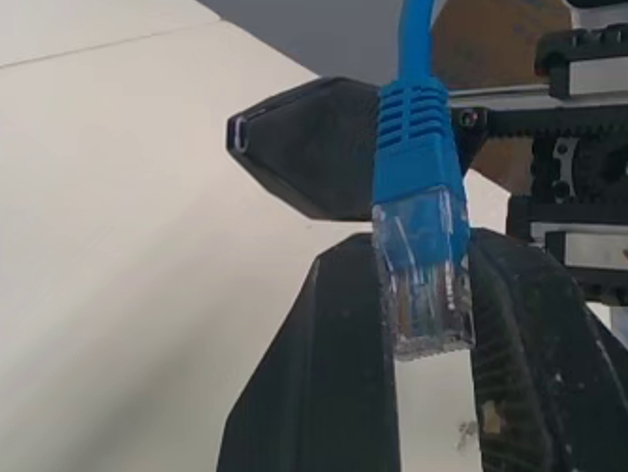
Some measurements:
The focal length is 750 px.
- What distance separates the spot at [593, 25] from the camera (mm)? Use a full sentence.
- The spot at [593, 25] sits 174 mm from the camera.
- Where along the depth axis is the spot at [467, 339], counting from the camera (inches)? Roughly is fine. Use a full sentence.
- The range from the camera to the spot at [467, 339] is 4 in.
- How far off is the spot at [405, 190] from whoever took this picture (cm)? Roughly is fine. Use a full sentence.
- The spot at [405, 190] sits 10 cm from the camera.
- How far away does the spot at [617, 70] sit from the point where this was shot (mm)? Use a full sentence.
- Measured from the camera, the spot at [617, 70] is 152 mm away.
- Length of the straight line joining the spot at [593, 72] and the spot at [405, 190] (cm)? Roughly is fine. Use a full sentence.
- The Euclidean distance from the spot at [593, 72] to the spot at [405, 190] measures 8 cm.
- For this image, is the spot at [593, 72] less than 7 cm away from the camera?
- no
